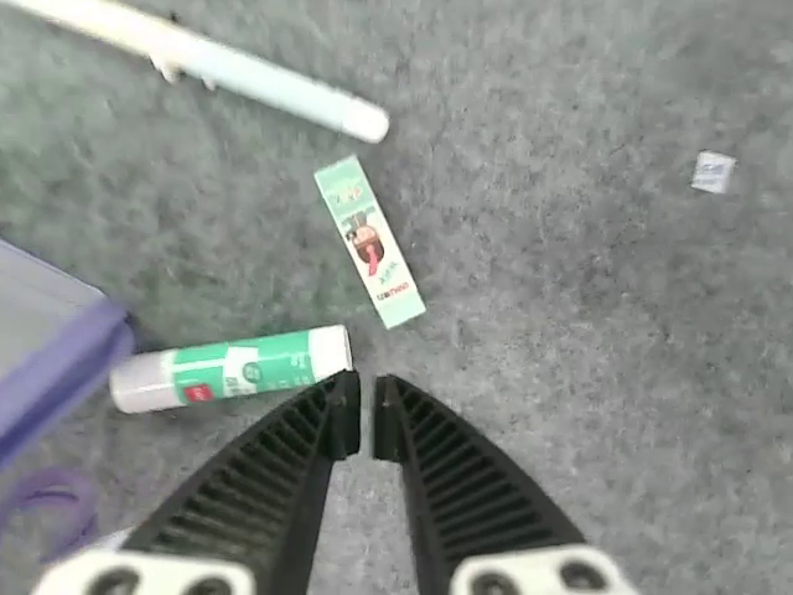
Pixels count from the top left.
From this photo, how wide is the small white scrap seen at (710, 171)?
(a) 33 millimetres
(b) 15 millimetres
b

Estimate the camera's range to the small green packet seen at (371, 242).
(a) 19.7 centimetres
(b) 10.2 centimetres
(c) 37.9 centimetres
a

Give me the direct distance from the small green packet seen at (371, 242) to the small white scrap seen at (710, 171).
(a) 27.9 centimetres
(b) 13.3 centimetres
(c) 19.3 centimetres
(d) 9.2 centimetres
b

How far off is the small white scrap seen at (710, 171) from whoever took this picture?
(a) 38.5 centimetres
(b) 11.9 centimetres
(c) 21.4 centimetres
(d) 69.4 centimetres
c

